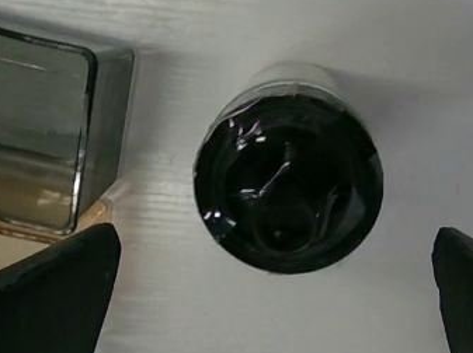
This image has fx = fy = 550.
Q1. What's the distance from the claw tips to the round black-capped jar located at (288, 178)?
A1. roughly 2.4 cm

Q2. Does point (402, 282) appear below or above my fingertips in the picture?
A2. below

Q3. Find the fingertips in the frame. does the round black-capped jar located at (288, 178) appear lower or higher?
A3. higher

